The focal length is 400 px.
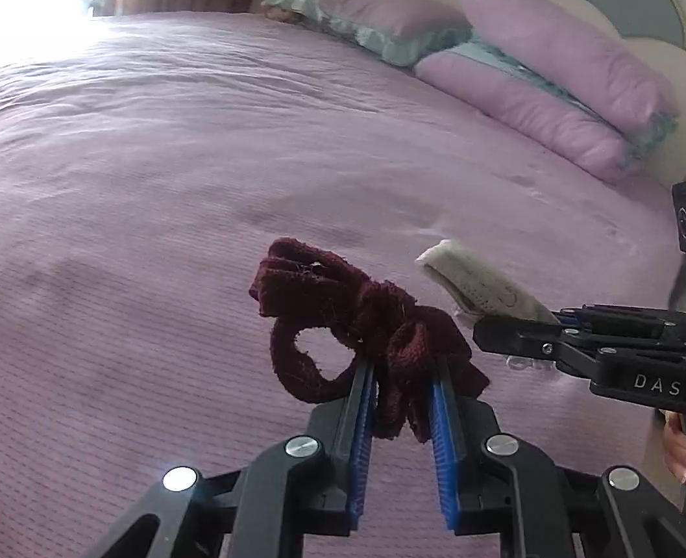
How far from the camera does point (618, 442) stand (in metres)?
0.23

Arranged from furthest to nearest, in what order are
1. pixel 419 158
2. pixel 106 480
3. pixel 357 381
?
pixel 419 158, pixel 106 480, pixel 357 381

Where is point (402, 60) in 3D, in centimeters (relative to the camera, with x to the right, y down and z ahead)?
(15.4, -62.7, 101.8)

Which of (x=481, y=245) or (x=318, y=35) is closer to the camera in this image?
(x=481, y=245)

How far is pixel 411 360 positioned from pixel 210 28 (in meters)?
1.21

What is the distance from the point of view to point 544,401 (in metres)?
0.24

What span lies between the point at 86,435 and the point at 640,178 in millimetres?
1222

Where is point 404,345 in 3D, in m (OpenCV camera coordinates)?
(0.018, 0.019, 0.114)

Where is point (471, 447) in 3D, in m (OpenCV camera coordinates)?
(0.026, 0.036, 0.077)

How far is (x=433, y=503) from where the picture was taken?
0.17m

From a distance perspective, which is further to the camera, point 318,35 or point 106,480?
point 318,35

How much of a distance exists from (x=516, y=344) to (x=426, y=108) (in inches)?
27.52

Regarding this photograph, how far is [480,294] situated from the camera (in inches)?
7.32

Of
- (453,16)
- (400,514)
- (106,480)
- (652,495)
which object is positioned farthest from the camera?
(453,16)

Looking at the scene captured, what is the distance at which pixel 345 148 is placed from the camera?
46.4 cm

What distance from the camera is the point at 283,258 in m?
0.14

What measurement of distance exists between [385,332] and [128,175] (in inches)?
11.46

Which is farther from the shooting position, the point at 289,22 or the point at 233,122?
the point at 289,22

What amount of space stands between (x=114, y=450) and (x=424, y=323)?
147mm

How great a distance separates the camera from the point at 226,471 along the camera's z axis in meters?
0.16

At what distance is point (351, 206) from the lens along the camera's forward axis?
0.36 metres

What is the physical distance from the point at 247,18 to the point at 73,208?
52.04 inches

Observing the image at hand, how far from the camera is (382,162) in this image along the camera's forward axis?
463 millimetres
